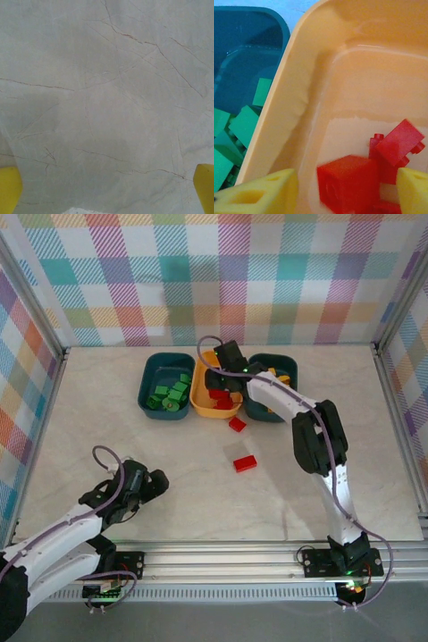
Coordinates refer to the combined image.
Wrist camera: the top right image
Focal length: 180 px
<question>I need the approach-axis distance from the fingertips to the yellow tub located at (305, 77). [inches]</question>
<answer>4.1</answer>
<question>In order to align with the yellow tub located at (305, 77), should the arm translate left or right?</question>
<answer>left</answer>
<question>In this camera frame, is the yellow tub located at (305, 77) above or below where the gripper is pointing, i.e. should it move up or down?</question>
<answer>up</answer>
